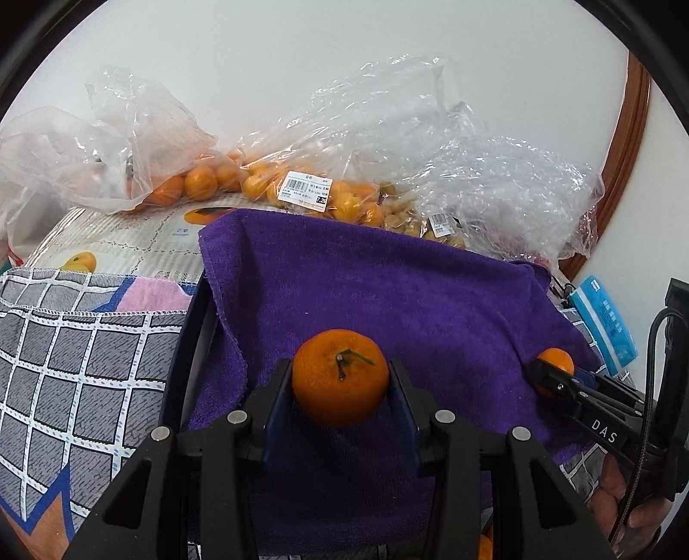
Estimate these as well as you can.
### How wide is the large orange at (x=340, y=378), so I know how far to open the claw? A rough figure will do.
39 mm

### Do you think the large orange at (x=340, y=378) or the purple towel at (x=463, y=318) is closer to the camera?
the large orange

